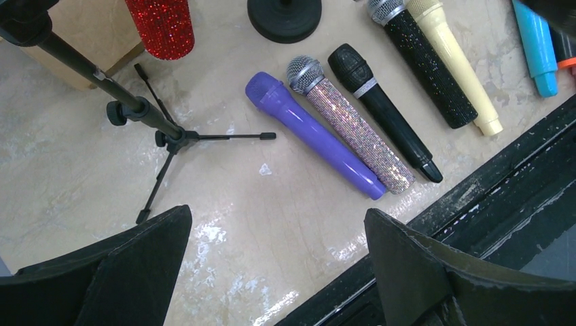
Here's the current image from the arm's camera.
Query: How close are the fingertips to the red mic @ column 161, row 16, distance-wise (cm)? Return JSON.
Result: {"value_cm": 15.3}
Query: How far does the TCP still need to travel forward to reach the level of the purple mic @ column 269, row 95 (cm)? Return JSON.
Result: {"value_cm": 23.4}
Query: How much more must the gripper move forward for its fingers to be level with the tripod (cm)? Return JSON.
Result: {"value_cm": 4.6}
